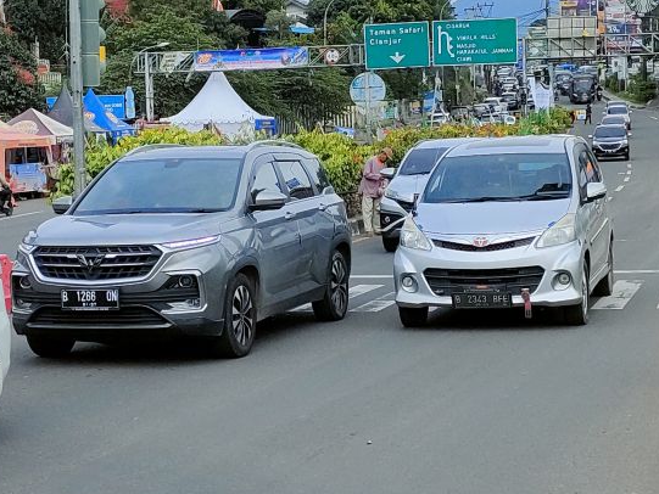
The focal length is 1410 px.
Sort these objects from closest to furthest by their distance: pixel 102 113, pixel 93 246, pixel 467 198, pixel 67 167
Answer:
pixel 93 246 < pixel 467 198 < pixel 67 167 < pixel 102 113

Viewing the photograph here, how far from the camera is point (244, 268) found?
11736 millimetres

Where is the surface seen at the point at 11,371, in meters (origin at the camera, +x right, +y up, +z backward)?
(-2.54, -1.00, -11.28)

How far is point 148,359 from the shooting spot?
1170 cm

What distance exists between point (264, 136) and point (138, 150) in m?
22.2

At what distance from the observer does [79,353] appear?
1212 centimetres

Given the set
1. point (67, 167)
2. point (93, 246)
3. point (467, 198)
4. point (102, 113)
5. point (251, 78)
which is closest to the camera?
point (93, 246)

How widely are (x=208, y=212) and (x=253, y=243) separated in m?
0.47

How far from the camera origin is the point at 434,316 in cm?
1441

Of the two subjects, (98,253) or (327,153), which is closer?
(98,253)

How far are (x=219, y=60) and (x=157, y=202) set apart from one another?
4429 centimetres

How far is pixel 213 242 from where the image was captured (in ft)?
37.0

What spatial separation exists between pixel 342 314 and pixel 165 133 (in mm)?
11819

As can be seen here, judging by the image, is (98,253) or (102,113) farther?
(102,113)

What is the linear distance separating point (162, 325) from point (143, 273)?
0.43 meters

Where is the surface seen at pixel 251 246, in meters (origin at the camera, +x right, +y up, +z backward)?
(-0.66, 0.01, -11.89)

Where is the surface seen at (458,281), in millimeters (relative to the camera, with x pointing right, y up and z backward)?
(1179, -313, -13062)

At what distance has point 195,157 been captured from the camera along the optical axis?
12706 millimetres

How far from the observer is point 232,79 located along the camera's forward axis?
6518cm

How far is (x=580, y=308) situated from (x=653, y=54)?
169 feet

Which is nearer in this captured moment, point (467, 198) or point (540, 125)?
point (467, 198)

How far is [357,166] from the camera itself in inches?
1130

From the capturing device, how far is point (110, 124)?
45219mm
